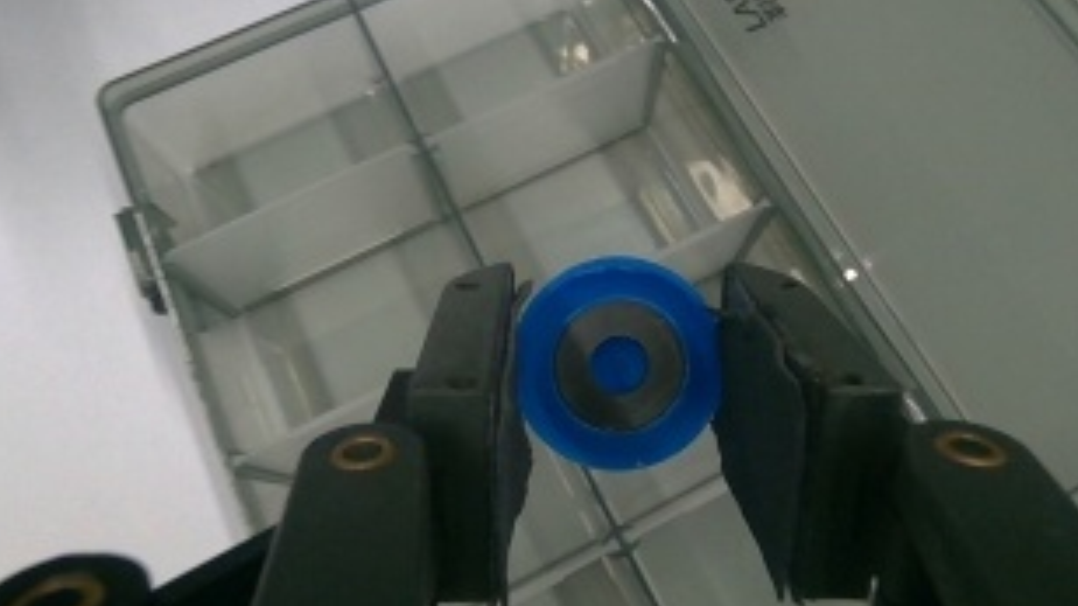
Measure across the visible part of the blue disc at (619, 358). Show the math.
Real size ≈ 2.7 cm
Edges: (619, 257), (619, 467)
Size in pixels = 467 - 257 = 210 px
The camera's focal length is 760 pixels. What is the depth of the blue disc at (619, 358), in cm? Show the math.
Distance = focal length × real size / size in pixels = 760 × 2.7 / 210 = 9.8 cm
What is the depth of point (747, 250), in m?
0.191
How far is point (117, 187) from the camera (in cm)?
21.6
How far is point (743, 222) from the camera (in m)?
0.171
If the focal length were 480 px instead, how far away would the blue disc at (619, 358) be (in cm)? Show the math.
Distance = focal length × real size / size in pixels = 480 × 2.7 / 210 = 6.2 cm
